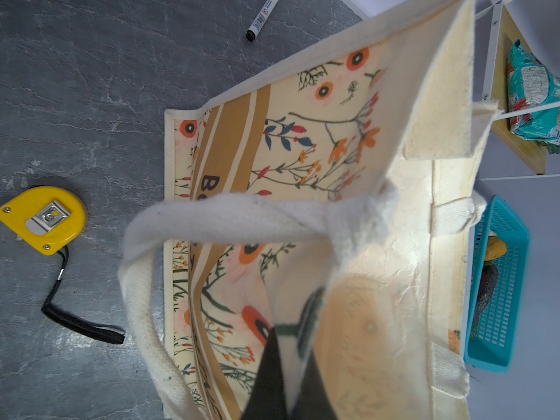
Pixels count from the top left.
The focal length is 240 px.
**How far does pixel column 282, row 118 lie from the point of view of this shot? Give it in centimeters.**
Roughly 14.6 cm

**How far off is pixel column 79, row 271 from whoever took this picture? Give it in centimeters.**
Roughly 26.7 cm

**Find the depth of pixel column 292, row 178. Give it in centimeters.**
Roughly 13.8 cm

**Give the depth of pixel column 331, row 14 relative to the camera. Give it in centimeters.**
Roughly 42.6 cm

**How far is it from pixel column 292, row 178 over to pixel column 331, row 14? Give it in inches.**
Roughly 17.2 in

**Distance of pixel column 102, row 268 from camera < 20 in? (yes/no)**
Yes

